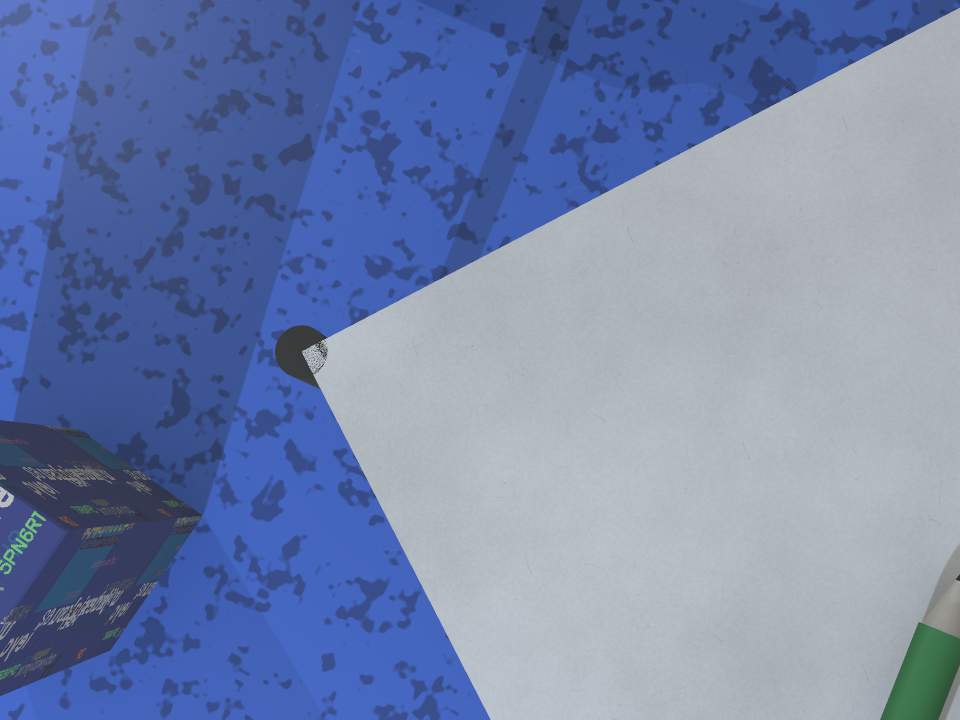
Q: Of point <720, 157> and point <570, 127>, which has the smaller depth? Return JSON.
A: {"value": "point <720, 157>"}
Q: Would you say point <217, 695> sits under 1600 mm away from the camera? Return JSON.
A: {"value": true}
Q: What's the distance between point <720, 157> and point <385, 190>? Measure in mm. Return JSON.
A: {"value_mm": 340}
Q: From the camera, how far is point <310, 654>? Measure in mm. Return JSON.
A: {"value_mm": 672}
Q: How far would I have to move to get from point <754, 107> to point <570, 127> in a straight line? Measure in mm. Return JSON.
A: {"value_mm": 84}
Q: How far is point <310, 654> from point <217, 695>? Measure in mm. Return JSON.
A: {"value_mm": 45}
